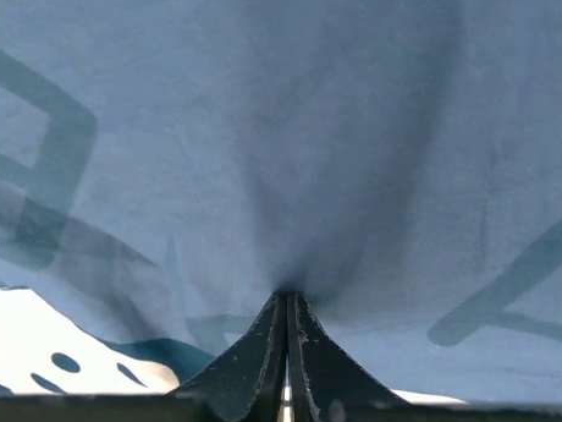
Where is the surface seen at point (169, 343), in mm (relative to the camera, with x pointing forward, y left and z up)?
(174, 41, -48)

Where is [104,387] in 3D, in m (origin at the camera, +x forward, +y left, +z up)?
(0.212, 0.079, -0.079)

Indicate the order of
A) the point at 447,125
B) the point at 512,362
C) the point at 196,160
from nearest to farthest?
the point at 447,125, the point at 196,160, the point at 512,362

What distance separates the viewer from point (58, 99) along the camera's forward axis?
0.111 meters

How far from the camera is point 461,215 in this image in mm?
107

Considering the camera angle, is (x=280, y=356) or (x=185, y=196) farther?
(x=185, y=196)

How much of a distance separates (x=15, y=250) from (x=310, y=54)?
118 mm

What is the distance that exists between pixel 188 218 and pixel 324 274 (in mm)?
40

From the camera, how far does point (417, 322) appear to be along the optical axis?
13.6cm

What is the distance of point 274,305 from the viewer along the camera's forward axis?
129mm

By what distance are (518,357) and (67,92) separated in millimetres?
139

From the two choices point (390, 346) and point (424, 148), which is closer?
point (424, 148)

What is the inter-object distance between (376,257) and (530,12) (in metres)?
0.065

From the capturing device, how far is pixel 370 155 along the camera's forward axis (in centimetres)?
10.2

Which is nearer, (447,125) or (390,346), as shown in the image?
(447,125)

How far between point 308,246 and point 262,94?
0.142ft

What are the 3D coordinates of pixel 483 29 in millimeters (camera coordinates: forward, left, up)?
(80, -34, 30)

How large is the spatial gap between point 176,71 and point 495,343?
0.368ft

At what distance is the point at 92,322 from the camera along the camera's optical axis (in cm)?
17.2

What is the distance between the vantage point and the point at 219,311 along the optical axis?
15.3 cm

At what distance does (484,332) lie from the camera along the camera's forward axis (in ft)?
0.434

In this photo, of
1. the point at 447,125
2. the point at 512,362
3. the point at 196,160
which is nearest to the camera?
the point at 447,125

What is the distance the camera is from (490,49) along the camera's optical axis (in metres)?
0.082
